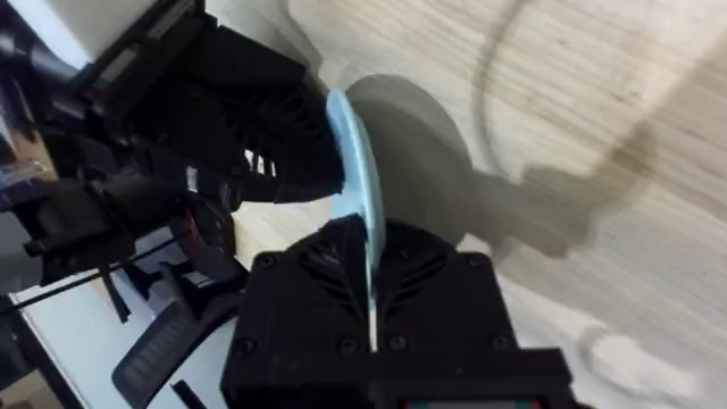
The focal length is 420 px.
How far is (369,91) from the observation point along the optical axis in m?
0.22

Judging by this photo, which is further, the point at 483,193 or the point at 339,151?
the point at 339,151

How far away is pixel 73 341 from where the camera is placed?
192.6 centimetres

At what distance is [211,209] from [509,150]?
1.065 feet

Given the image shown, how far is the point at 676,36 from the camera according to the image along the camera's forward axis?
0.13m

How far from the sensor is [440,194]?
220 mm

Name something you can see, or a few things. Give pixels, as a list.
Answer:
- plate (354, 170)

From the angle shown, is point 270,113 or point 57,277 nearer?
point 270,113

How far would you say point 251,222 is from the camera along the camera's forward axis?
15.37 inches

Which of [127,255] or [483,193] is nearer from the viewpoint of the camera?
[483,193]

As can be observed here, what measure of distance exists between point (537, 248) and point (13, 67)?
0.864 ft

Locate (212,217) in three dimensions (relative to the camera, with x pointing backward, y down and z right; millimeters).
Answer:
(-425, 19, -159)

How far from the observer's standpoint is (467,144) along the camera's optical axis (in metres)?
0.19

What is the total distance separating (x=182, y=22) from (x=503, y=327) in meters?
0.20

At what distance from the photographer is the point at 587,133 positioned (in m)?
0.16

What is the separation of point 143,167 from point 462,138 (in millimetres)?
156

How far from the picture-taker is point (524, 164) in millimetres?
180

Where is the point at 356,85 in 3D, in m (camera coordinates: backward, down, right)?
(-0.224, -0.061, -0.007)
